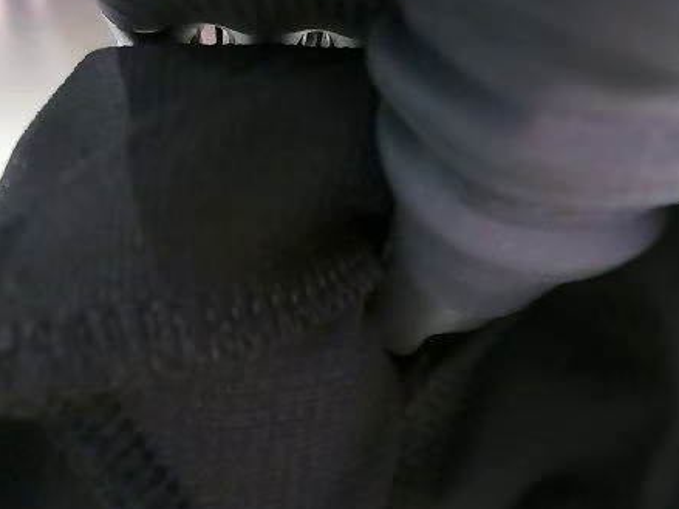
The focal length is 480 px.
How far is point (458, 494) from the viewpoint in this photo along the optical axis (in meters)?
0.08

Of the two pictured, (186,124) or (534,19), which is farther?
(186,124)

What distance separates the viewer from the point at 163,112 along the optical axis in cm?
6.7

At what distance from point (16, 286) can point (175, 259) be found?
0.02 meters

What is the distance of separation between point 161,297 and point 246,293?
0.034 feet

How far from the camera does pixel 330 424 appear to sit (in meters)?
0.07

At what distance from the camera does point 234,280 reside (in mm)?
60

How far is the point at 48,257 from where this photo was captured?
57 mm

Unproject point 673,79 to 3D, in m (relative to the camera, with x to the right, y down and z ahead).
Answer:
(0.029, -0.015, 0.045)

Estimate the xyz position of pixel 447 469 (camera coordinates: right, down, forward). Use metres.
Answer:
(0.017, 0.035, 0.077)

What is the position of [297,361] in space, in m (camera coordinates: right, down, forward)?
(-0.006, 0.015, 0.064)

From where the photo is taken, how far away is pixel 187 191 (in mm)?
62

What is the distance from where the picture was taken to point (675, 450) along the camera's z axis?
0.211 ft

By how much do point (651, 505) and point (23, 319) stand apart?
83mm

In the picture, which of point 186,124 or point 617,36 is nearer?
point 617,36

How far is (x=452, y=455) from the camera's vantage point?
7.7 cm

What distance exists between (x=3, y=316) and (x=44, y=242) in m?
0.01

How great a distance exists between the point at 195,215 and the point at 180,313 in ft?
0.04

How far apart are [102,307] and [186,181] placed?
0.02 m

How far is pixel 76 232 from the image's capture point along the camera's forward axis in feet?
0.19
